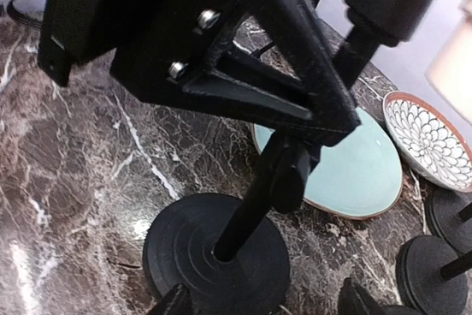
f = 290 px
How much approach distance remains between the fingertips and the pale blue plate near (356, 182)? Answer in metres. 0.207m
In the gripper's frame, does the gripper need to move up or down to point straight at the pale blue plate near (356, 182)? down
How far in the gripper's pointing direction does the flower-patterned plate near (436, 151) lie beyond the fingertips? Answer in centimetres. 32.8cm
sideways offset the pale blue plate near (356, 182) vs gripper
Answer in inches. 3.9in to the right
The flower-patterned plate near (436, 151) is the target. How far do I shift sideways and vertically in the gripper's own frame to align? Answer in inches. 11.1in to the right, 4.0in down
